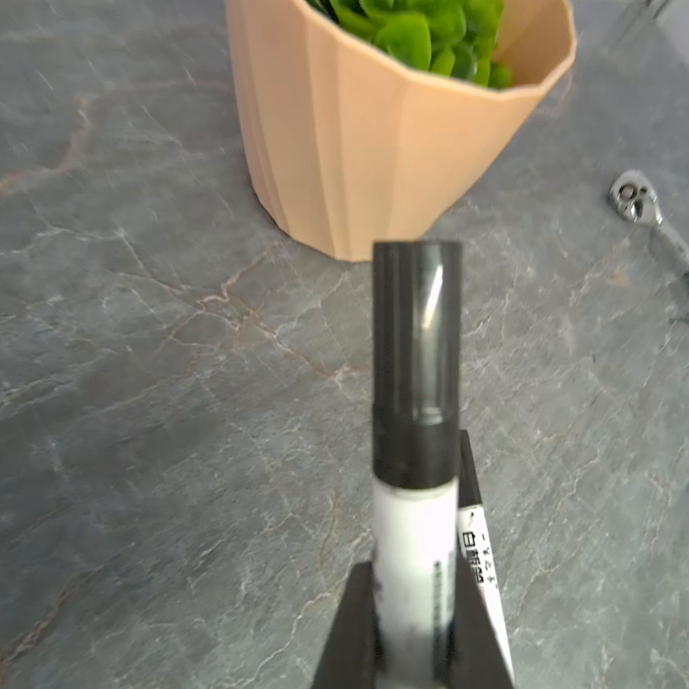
How long is the black cap near <415, 271>, measured along its longest visible side?
(A) 3.3 cm
(B) 1.2 cm
(C) 2.0 cm
A
which is deeper the black cap near <415, 271> or the potted plant
(A) the black cap
(B) the potted plant
B
Width of the black cap near <415, 271> please.
1.3 cm
